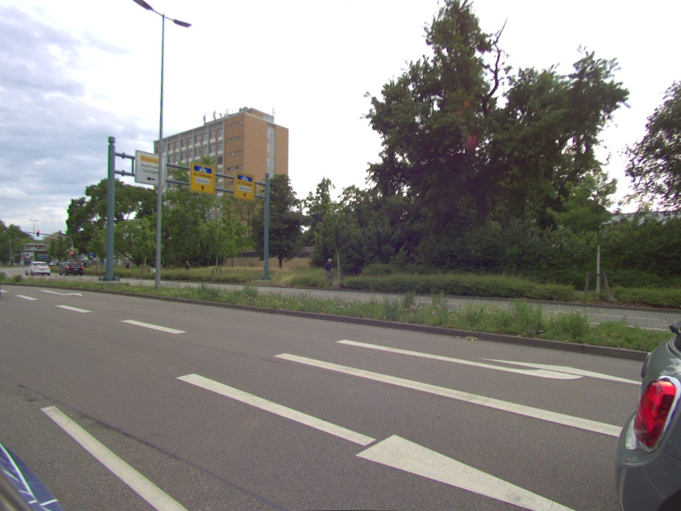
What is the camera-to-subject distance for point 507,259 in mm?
24654

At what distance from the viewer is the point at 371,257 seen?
35927mm

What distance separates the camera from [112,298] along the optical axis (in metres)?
17.6

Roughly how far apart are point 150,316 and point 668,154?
79.3 ft

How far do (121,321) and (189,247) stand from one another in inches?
1871

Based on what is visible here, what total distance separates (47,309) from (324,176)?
3913 cm

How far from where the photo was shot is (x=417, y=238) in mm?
43161

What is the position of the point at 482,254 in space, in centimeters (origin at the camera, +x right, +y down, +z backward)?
(865, -10, -2569)

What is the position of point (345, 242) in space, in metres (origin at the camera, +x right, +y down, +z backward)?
(0.31, -0.78, -25.32)

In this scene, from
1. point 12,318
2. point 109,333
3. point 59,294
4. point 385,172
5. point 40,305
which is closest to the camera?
point 109,333

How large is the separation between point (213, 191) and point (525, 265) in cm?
1948

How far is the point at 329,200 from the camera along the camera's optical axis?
2016 inches

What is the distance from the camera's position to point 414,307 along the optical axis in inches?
411

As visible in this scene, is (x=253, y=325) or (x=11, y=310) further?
(x=11, y=310)

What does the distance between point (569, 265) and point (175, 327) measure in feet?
68.0

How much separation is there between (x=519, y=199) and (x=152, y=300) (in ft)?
89.3

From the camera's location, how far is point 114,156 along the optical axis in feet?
74.1

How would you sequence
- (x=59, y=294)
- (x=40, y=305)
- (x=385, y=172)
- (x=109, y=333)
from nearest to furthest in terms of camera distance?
(x=109, y=333)
(x=40, y=305)
(x=59, y=294)
(x=385, y=172)

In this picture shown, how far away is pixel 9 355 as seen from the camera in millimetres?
7006

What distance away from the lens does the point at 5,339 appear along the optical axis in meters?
8.58

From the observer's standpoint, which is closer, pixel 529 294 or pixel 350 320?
pixel 350 320

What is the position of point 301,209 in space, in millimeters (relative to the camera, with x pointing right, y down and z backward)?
(-4557, -5257, -50455)

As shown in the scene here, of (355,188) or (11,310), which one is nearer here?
(11,310)
